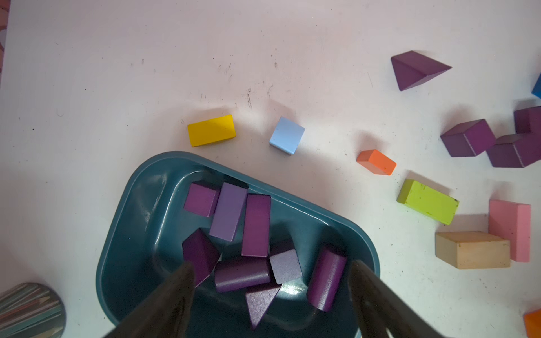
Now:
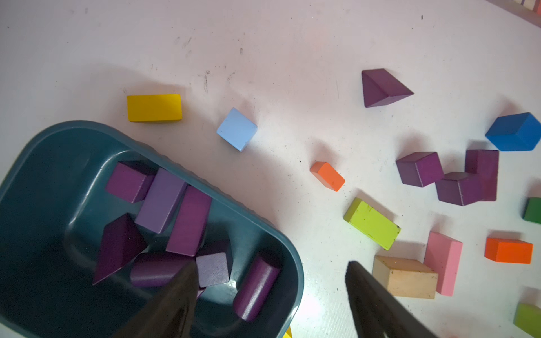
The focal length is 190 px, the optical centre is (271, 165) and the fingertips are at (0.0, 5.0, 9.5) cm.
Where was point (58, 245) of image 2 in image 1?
[150, 265]
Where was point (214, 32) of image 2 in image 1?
[249, 54]
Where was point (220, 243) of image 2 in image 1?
[286, 242]
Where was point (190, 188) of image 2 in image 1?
[250, 196]
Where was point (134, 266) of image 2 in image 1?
[216, 274]
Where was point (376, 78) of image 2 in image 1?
[408, 61]
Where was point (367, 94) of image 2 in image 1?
[401, 78]
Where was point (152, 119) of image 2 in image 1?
[211, 140]
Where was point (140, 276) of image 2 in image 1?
[223, 282]
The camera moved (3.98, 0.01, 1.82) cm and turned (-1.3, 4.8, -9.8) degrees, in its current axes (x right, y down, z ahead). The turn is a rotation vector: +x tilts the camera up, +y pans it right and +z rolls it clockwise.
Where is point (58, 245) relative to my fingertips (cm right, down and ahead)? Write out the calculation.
Same point in image 1: (150, 265)
Lens distortion: small
Without the rotation = (150, 265) rotated by (1.3, -4.8, 9.8) degrees = (112, 241)
Shift in x = 112 - 58 = 54 px
Pixels from centre = 112 - 271 = -159 px
Depth = (focal length * move right - pixels from centre * move ahead) / shift = (190 * 3.98 - (-159) * 1.82) / 54 = (756.2 - (-289.38)) / 54 = 1045.58 / 54 = 19.4 cm
Right of the camera: about -21.8 cm
Down from the camera: about 7.7 cm
Offset = (right, down, depth) - fingertips = (-21.8, 7.7, 19.4) - (0.0, 5.0, 9.5) = (-21.8, 2.7, 9.9) cm
If I closed now, would that point be between the fingertips? no
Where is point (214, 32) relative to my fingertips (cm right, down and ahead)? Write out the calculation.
Same point in image 1: (249, 54)
Lens distortion: small
Without the rotation = (249, 54) rotated by (1.3, -4.8, 9.8) degrees = (253, 44)
Shift in x = 253 - 214 = 39 px
Pixels from centre = 253 - 271 = -18 px
Depth = (focal length * move right - pixels from centre * move ahead) / shift = (190 * 3.98 - (-18) * 1.82) / 39 = (756.2 - (-32.76)) / 39 = 788.96 / 39 = 20.2 cm
Right of the camera: about -6.1 cm
Down from the camera: about -13.3 cm
Offset = (right, down, depth) - fingertips = (-6.1, -13.3, 20.2) - (0.0, 5.0, 9.5) = (-6.1, -18.3, 10.7) cm
If I closed now, would that point be between the fingertips? no
